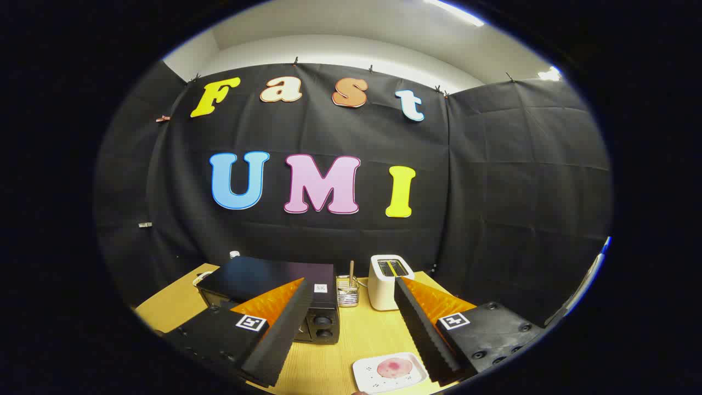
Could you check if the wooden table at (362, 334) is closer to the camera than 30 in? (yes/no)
Yes.
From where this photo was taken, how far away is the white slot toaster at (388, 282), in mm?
About 467 mm.
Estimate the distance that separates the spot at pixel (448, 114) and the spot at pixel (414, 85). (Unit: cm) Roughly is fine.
About 35 cm.
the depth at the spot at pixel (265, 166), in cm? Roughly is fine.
About 79 cm.
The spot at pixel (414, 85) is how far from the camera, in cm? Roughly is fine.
About 97 cm.
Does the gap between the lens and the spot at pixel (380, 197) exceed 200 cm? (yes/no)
No.
